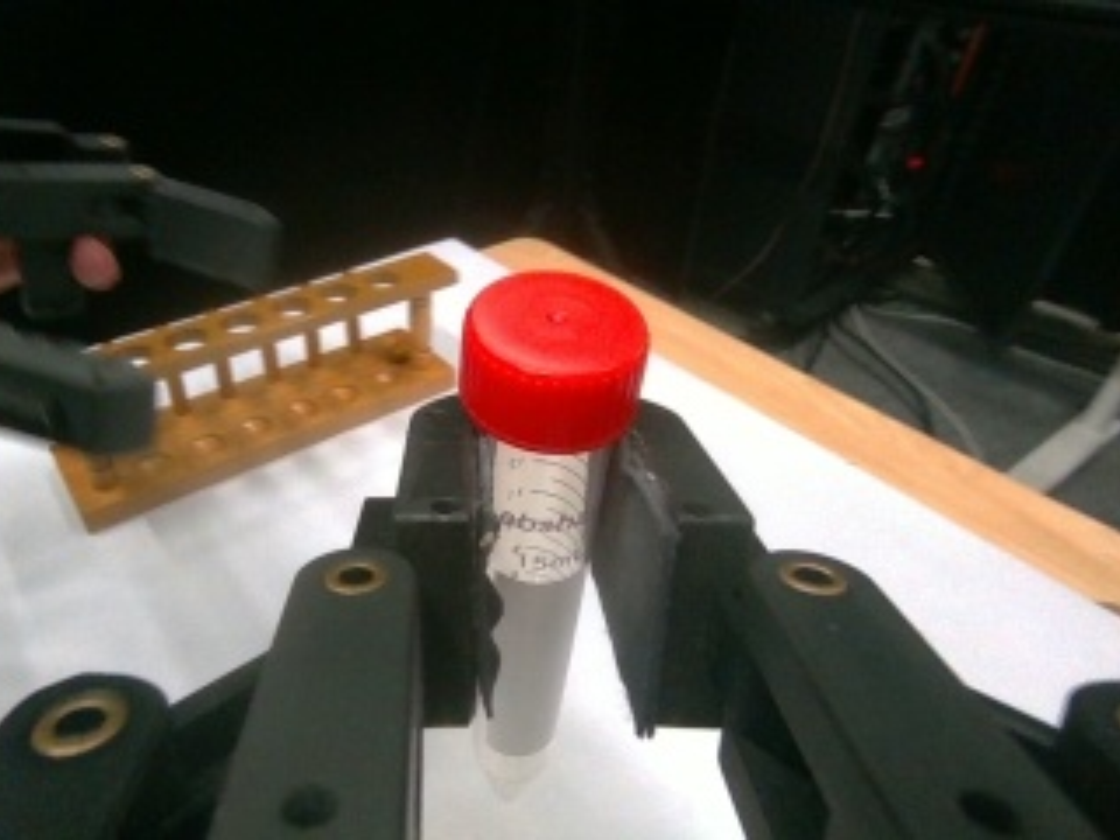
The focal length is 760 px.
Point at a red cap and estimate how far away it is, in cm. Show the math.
Pixel: (554, 341)
Edge pixels: (465, 355), (642, 371)
Apparent span = √((642 - 465)² + (371 - 355)²) = 178 px
Real span ≈ 1.9 cm
Depth = focal length · real span / apparent span = 760 · 1.9 / 178 = 8.1 cm
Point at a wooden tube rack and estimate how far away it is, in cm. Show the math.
Pixel: (236, 418)
Edge pixels: (231, 310), (288, 453)
Apparent span = √((288 - 231)² + (453 - 310)²) = 154 px
Real span ≈ 9.0 cm
Depth = focal length · real span / apparent span = 760 · 9.0 / 154 = 44.4 cm
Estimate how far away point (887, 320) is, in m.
1.877
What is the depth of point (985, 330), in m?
1.565
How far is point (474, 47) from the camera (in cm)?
144.6
